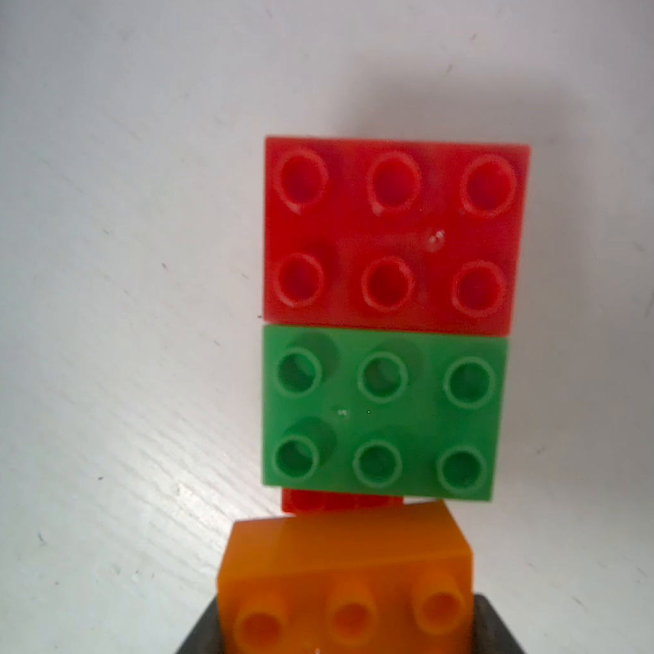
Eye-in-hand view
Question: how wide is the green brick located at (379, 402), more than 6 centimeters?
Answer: no

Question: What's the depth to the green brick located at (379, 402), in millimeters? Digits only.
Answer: 80

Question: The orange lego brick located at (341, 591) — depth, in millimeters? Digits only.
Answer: 71

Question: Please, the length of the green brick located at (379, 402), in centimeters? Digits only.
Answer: 4.5

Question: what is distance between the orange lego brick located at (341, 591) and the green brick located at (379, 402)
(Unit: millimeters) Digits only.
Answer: 31

